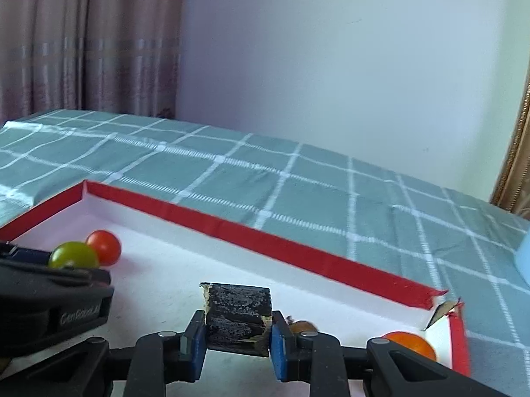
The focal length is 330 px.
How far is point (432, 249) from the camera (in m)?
0.32
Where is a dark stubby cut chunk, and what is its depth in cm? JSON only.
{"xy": [239, 319], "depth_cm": 12.8}
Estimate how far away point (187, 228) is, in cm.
25.2
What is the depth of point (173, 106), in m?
1.28
